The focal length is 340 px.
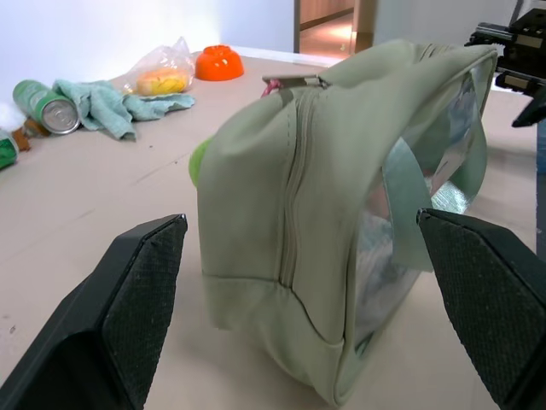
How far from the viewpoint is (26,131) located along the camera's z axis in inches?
18.75

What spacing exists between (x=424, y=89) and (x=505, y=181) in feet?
0.96

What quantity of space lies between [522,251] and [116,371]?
0.08m

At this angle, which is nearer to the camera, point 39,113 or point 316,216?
point 316,216

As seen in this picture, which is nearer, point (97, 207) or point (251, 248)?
point (251, 248)

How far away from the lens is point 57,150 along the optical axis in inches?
17.89

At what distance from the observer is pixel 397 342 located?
0.21m

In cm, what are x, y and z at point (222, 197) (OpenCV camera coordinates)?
(-2.3, -0.4, 15.1)

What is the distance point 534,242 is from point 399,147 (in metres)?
0.24

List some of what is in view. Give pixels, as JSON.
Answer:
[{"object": "green plush keychain", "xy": [198, 161]}]

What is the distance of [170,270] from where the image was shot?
0.289 feet

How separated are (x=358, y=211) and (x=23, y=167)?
1.506ft

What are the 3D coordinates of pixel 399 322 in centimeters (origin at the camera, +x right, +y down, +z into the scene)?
(8.3, 7.7, 21.9)

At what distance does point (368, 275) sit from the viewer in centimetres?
15.2

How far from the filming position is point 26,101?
497 mm

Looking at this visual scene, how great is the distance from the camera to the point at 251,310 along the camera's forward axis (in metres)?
0.17

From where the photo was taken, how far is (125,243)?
0.08 meters

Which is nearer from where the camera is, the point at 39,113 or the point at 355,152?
the point at 355,152
